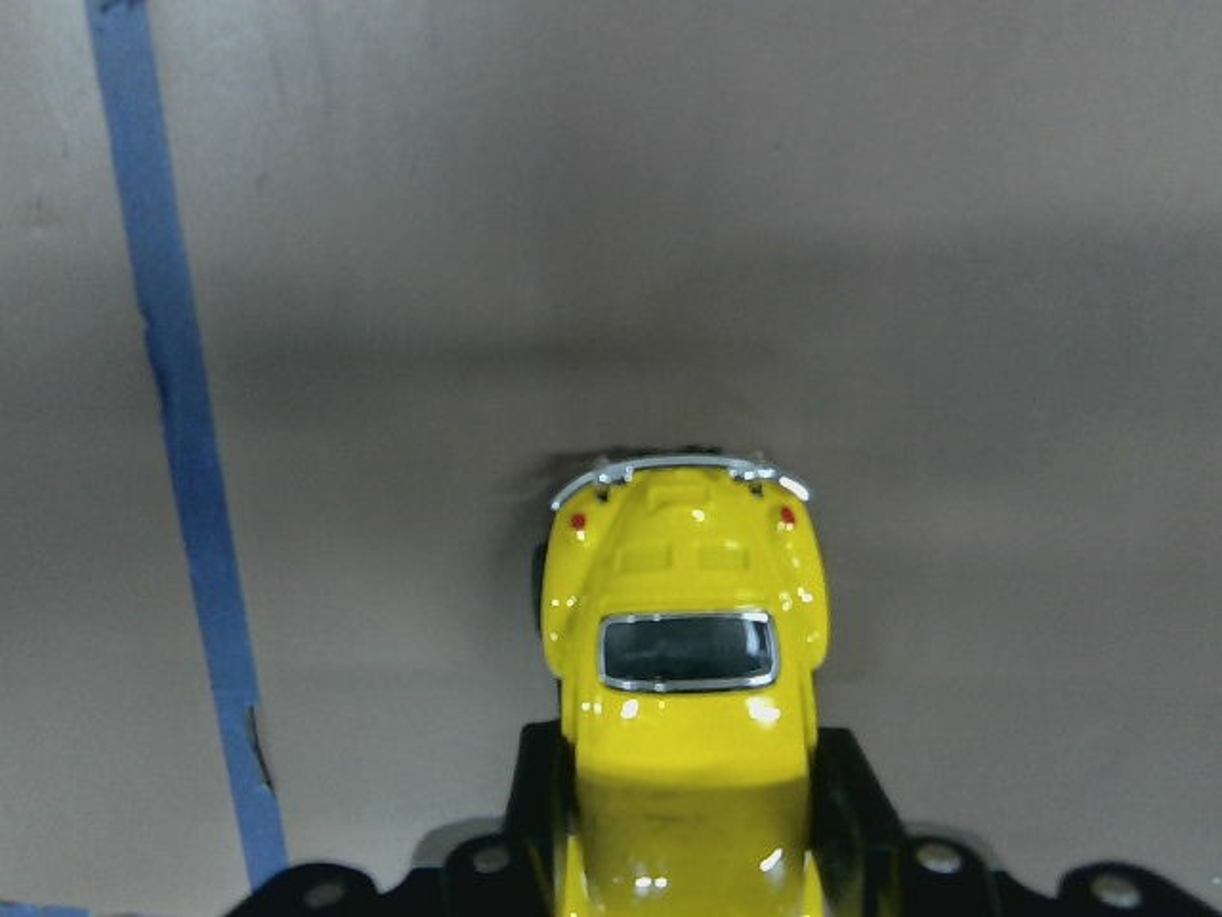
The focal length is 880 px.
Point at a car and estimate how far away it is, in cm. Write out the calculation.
Pixel: (684, 591)
Edges: (560, 684), (812, 684)
Size in pixels = 812 - 560 = 252 px
True size ≈ 4.0 cm
Distance from the camera = focal length × true size / size in pixels = 880 × 4.0 / 252 = 14.0 cm
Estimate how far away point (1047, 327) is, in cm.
14.0
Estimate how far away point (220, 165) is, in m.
0.147
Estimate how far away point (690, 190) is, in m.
0.139
